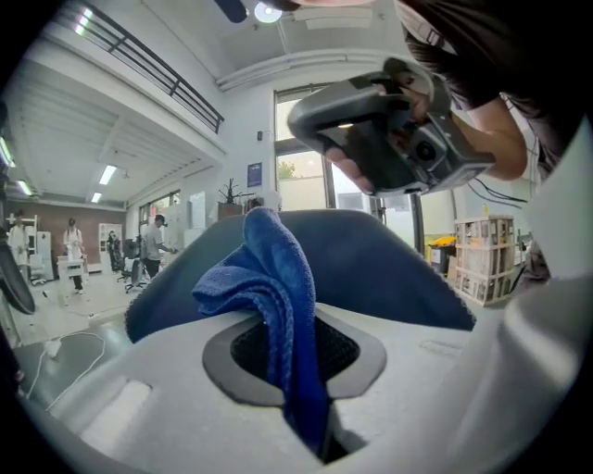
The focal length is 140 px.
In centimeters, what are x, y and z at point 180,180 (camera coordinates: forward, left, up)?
(293.0, 296.9, 144.3)

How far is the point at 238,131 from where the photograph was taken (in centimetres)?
255.1

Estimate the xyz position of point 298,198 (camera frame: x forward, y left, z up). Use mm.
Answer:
(2611, -87, 698)

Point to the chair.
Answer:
[397,269]

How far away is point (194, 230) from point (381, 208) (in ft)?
10.791

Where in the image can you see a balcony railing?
(157, 80)

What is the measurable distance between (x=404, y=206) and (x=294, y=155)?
7.712 ft

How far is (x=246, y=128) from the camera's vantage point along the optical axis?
2.515 metres

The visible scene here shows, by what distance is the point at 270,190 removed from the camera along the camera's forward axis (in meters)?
2.382

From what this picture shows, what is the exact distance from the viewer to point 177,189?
10.867ft

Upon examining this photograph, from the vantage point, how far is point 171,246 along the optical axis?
2.343 metres

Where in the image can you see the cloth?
(270, 269)

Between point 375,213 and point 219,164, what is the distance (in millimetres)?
3208

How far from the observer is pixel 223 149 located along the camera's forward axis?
2484 millimetres

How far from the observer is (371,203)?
7.513 ft

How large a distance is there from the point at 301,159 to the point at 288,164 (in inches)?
10.95

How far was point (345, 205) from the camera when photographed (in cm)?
240.8
